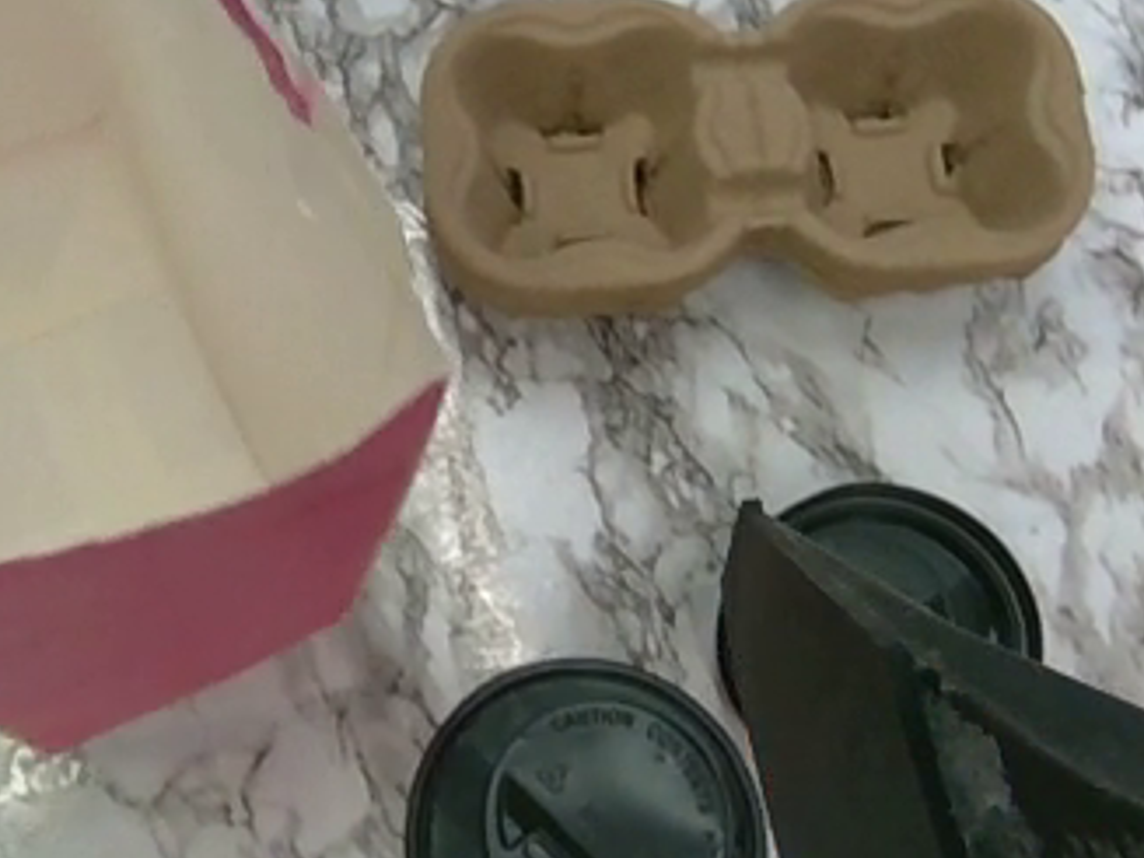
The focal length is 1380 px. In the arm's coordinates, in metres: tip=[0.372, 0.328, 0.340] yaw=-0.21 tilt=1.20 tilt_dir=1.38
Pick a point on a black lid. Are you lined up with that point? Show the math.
Black lid: at (585, 856)
Going straight down, the gripper lands at: (405, 758)
Offset right in the image ≈ 0.046 m
Offset up in the image ≈ -0.031 m
Image right, in the arm's axes = (cos(yaw), sin(yaw)) = (cos(-0.21), sin(-0.21)) = (0.978, -0.208)
Image up, in the arm's axes = (-sin(yaw), cos(yaw)) = (0.208, 0.978)
Move = offset right · image right + offset up · image up = 0.046 · (0.978, -0.208) + (-0.031) · (0.208, 0.978) = (0.039, -0.040) m
Goal = tip + move = (0.372, 0.328) + (0.039, -0.040) = (0.411, 0.288) m
Distance to move = √(0.039² + (-0.040)²) = 0.056 m
Lined up (within 0.02 m)? 0.056 ≥ 0.02, so no
